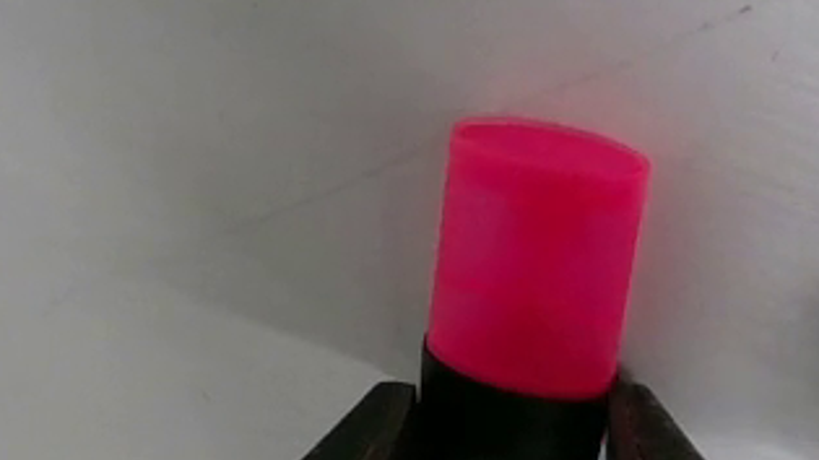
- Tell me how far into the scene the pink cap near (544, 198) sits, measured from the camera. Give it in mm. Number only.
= 120
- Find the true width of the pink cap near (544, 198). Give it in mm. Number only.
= 24
